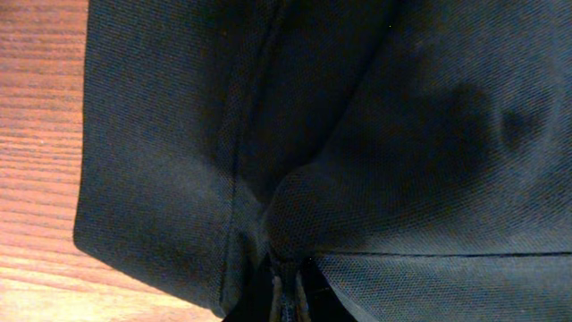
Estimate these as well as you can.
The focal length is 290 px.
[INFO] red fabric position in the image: red fabric not found
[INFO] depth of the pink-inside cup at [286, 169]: pink-inside cup not visible
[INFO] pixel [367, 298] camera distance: 11.5 centimeters
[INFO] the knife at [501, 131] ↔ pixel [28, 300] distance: not in view
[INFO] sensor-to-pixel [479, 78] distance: 9.6 centimeters
